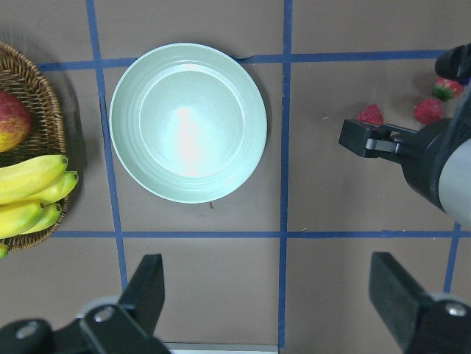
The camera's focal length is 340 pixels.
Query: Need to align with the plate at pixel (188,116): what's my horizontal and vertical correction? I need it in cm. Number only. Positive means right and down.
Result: (-8.6, -5.5)
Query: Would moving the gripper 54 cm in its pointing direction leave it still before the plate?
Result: no
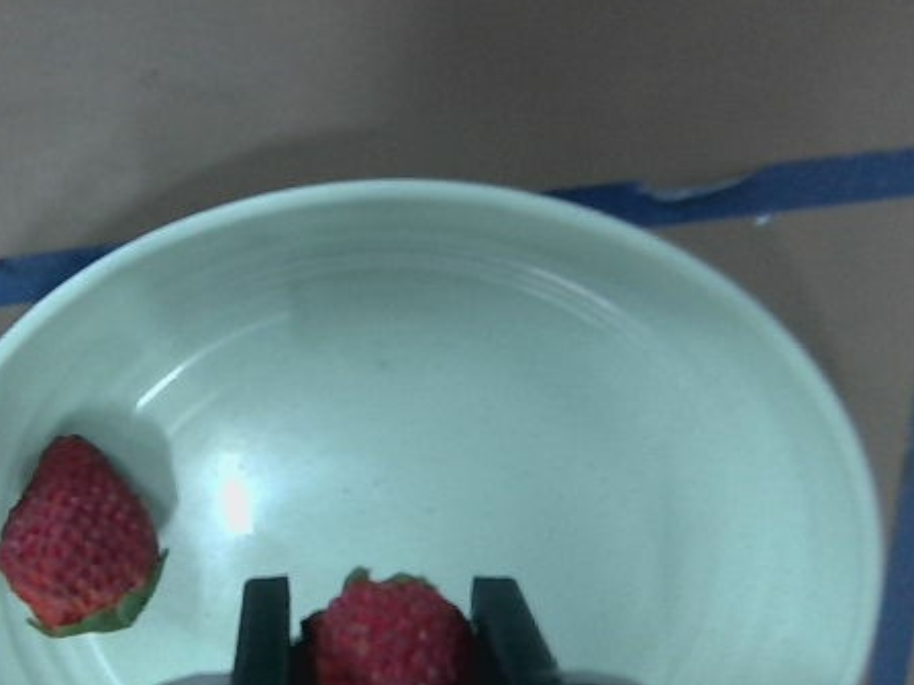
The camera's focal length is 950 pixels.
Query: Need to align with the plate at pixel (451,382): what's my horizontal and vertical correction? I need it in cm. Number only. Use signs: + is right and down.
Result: (1.4, -3.5)
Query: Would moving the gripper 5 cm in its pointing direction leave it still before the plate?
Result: no
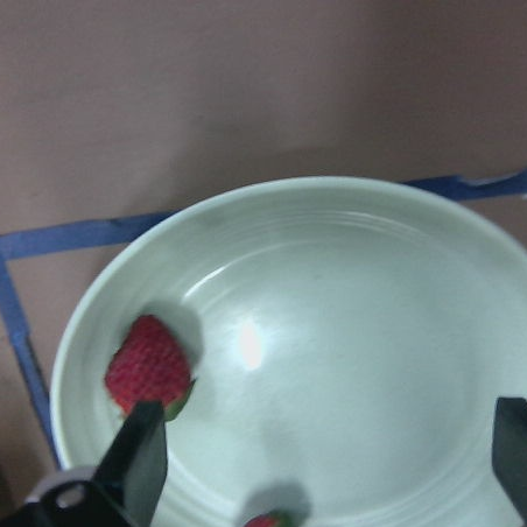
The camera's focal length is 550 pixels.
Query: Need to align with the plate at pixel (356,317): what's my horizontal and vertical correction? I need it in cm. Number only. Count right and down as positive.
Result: (1.3, -1.4)
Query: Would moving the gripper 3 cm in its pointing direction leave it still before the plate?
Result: yes
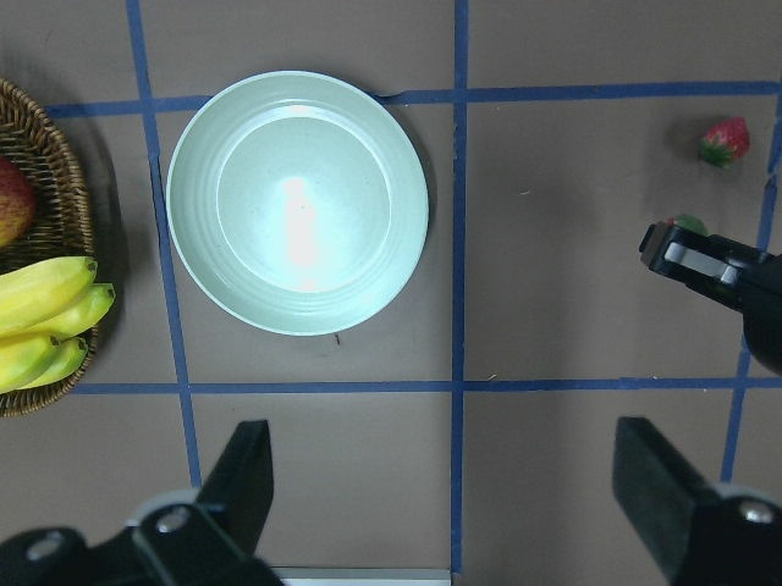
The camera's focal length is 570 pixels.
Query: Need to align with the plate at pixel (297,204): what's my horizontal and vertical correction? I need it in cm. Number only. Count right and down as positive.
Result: (-9.9, -4.6)
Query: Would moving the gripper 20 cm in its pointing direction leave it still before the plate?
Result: yes
